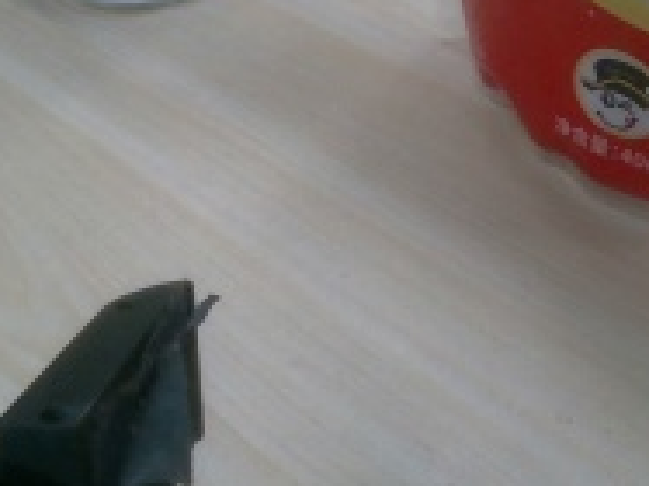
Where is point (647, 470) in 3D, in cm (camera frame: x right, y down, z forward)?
(6.4, 4.5, 14.4)

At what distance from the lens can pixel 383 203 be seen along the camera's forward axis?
0.647 ft

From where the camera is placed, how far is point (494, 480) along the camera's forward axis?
0.479ft

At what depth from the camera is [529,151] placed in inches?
8.03

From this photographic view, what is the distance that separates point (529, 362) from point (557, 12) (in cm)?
7.5

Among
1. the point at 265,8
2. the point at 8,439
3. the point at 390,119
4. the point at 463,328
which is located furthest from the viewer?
the point at 265,8

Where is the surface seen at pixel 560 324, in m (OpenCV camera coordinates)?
(0.054, 0.019, 0.168)

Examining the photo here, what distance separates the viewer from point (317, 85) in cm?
23.2

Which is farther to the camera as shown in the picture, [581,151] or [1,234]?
[1,234]

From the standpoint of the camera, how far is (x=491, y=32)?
187 millimetres

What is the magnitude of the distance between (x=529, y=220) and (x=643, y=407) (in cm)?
5.6

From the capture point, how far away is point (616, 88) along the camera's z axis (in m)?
0.159

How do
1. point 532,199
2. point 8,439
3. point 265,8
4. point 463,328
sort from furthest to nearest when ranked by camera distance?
point 265,8 > point 532,199 > point 463,328 > point 8,439

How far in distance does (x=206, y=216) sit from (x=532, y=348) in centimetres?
9.0

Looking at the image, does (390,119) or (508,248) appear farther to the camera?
(390,119)

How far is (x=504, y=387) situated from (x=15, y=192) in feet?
0.472

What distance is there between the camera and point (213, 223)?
0.200 metres

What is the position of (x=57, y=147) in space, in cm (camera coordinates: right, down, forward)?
(-7.8, -2.8, 22.6)

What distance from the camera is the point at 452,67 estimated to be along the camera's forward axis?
0.231 metres

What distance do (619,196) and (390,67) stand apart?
0.082 metres

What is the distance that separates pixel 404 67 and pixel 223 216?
3.01 inches

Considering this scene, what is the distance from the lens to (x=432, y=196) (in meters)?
0.197

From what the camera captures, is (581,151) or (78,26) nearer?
(581,151)
